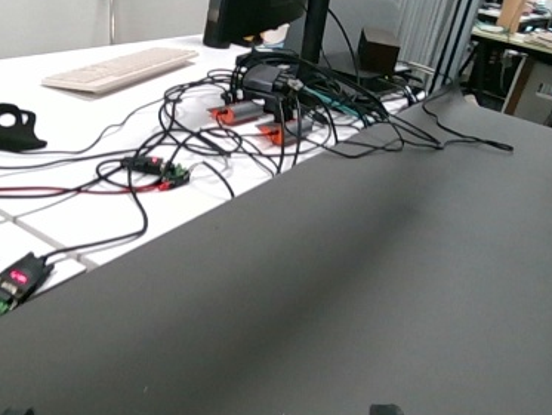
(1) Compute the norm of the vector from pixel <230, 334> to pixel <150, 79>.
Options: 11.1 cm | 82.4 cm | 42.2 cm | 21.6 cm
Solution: 82.4 cm
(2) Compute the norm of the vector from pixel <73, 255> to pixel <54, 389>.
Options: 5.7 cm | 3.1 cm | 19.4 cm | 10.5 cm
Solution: 19.4 cm
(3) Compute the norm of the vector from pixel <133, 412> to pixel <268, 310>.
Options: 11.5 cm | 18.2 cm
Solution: 18.2 cm
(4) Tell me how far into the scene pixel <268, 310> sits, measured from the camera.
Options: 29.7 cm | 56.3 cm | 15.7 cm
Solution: 56.3 cm
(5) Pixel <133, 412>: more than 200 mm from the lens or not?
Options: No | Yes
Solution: Yes
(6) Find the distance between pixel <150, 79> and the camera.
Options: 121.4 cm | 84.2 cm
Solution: 121.4 cm
